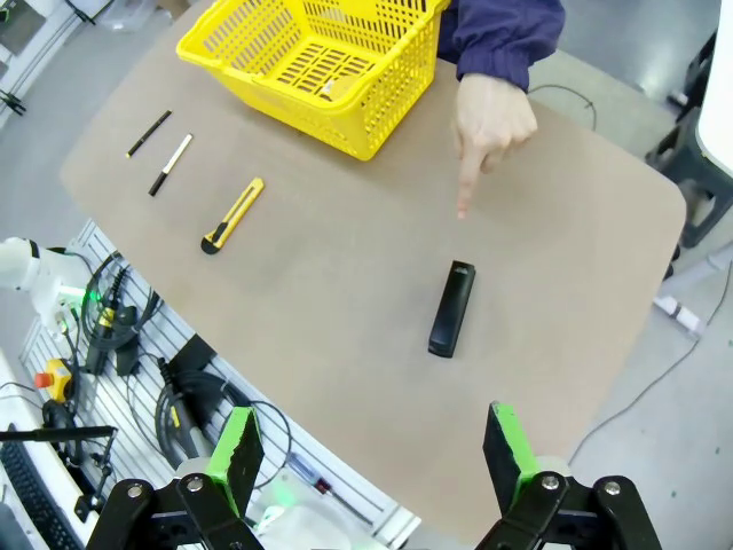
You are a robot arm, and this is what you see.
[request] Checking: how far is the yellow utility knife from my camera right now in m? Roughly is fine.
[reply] 0.62 m
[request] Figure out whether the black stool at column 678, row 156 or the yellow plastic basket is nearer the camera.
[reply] the yellow plastic basket
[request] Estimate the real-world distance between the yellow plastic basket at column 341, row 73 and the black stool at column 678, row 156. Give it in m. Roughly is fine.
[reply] 1.11 m
